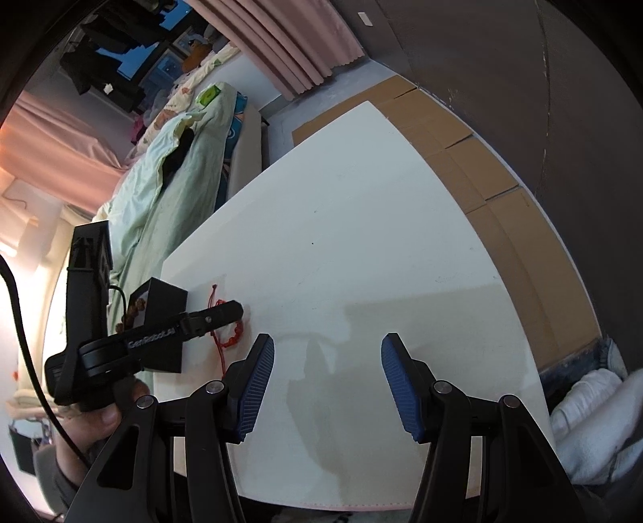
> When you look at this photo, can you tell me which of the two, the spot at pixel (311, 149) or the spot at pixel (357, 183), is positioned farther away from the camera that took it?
The spot at pixel (311, 149), it's more distant.
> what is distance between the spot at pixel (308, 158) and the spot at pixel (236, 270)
Roughly 148 mm in a straight line.
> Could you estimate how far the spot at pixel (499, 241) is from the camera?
Its depth is about 497 mm.
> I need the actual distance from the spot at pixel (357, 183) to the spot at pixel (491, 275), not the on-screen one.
It's about 132 mm.
